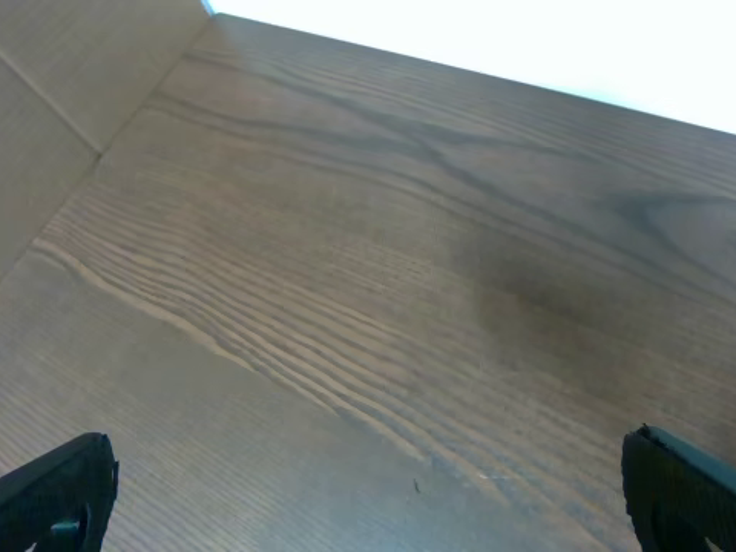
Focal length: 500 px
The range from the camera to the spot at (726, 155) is 15.9 inches.
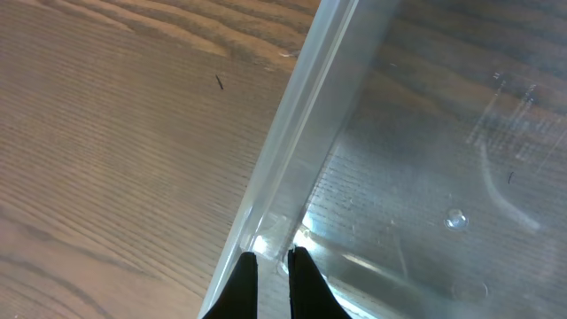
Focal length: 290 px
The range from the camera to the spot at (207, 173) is 8.0 inches.
